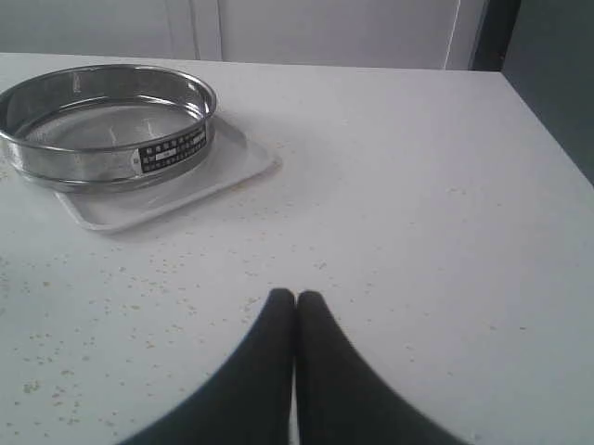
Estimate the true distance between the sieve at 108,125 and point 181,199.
169 millimetres
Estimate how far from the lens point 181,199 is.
418 millimetres
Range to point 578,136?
480 millimetres
